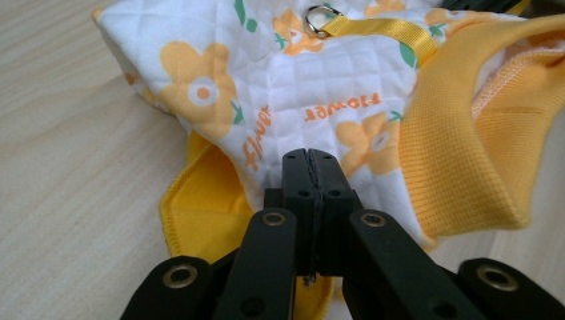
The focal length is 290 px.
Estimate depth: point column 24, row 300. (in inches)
3.6in
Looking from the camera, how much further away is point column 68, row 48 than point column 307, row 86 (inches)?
1.2in
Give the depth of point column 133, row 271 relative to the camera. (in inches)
3.9in
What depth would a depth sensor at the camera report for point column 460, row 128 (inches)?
3.2in
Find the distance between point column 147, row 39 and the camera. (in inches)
3.1in
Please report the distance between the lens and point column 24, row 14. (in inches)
5.7in
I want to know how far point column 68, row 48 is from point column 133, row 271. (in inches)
4.5in
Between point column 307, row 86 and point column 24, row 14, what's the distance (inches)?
5.9in
